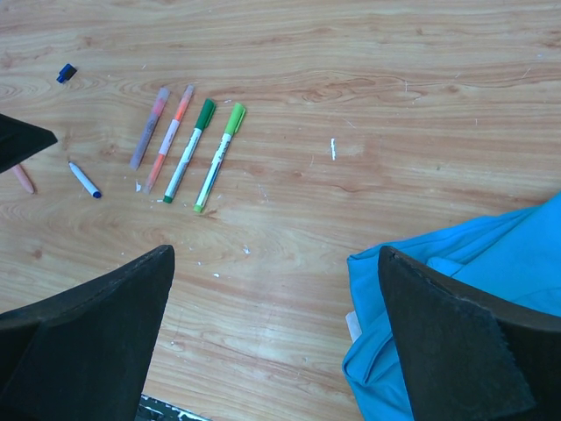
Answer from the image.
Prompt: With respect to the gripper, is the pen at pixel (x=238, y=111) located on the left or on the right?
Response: Left.

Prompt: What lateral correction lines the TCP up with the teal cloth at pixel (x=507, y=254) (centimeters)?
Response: 18.0 centimeters right.

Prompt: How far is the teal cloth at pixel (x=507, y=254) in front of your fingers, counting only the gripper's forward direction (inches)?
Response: ~2.3 inches.

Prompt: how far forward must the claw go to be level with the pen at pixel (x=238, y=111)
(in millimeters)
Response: ~276 millimeters.

